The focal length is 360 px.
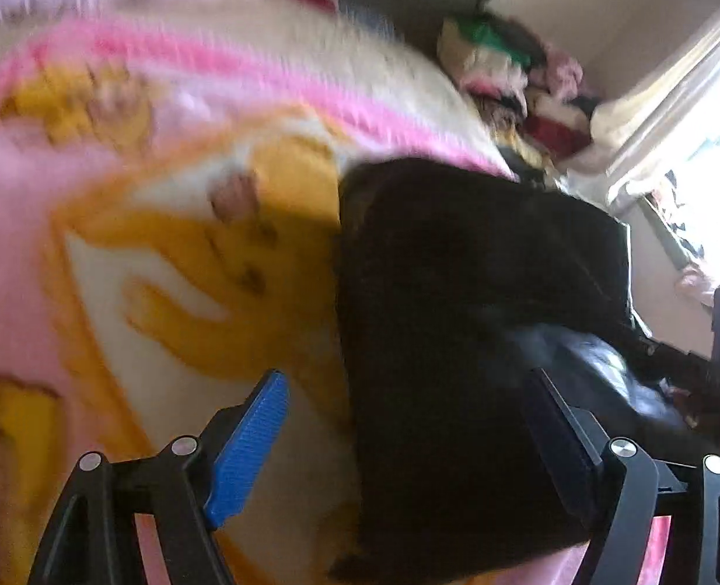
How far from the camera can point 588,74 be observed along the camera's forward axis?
1.595 metres

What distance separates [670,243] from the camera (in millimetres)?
1262

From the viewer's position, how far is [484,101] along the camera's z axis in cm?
135.2

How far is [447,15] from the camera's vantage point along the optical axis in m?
1.428

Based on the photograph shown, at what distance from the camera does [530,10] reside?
152.9cm

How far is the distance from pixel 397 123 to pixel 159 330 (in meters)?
0.553

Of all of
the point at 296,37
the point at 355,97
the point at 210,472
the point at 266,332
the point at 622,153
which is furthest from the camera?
the point at 622,153

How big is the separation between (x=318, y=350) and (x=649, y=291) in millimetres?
1745

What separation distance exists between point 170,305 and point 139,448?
0.298ft

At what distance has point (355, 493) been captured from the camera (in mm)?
192

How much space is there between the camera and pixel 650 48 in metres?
1.273

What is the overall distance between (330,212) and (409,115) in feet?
1.487

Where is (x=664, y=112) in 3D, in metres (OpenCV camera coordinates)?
(1.447, -0.884, 1.104)

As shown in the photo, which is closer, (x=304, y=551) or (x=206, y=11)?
(x=304, y=551)

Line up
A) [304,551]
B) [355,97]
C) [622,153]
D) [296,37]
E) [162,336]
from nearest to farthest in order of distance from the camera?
[304,551]
[162,336]
[355,97]
[296,37]
[622,153]

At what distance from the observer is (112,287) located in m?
0.188

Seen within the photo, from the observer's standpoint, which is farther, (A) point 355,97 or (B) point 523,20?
(B) point 523,20

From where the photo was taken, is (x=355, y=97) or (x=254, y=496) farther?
(x=355, y=97)

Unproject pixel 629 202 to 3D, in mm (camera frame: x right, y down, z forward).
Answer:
(1416, -481, 1472)

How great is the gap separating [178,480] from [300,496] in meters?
0.134

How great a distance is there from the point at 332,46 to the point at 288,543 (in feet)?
3.468

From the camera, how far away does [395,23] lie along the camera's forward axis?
1.449 m

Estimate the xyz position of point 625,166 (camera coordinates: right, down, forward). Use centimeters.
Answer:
(129.1, -62.6, 133.8)
